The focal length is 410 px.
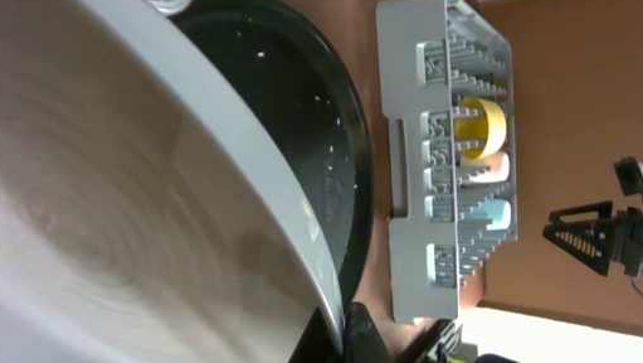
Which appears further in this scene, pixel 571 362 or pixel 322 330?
pixel 571 362

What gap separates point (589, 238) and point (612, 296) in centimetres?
64.7

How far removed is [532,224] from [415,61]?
65.6 centimetres

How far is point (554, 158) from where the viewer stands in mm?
959

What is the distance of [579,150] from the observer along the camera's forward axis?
3.052 feet

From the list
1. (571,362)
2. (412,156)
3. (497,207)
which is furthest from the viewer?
(571,362)

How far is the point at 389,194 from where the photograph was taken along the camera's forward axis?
0.61 meters

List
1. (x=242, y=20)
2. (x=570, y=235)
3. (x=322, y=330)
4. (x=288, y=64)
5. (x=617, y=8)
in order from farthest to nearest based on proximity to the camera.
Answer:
(x=617, y=8) > (x=570, y=235) > (x=288, y=64) > (x=242, y=20) > (x=322, y=330)

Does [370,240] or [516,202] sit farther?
[516,202]

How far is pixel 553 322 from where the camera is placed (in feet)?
3.50

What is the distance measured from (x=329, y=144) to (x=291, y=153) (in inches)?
2.79

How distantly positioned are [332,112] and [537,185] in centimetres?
73.2

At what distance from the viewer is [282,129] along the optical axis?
411 millimetres

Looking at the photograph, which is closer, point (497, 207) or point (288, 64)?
point (288, 64)

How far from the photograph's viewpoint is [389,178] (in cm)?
61.3

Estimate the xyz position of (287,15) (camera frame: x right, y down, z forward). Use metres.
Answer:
(-0.032, -0.161, 0.398)

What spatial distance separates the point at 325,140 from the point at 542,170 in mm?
740

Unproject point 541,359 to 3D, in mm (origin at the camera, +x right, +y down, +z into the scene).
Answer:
(614, 497, 1098)

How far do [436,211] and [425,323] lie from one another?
26.8 centimetres

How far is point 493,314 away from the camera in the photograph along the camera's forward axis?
116.5cm

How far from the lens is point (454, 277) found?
572 millimetres

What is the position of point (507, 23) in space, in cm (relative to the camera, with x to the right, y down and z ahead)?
(47.1, -39.9, 99.9)

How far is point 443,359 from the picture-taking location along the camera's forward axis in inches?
27.71
